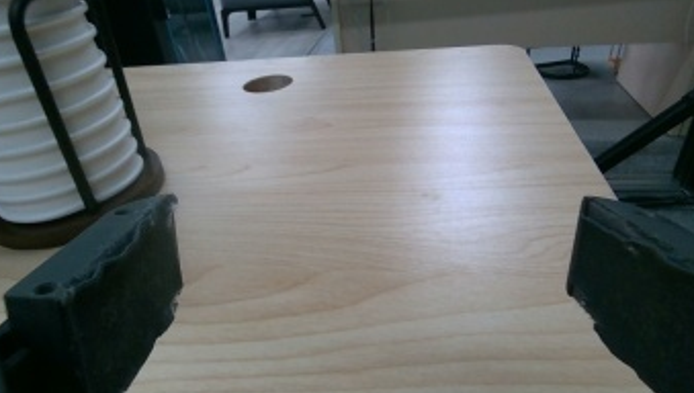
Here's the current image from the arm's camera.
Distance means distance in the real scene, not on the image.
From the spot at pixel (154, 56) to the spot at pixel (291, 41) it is 5.8 feet.
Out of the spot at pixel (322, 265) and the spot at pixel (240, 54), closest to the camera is the spot at pixel (322, 265).
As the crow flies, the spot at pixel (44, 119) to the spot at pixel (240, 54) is 9.9 feet.
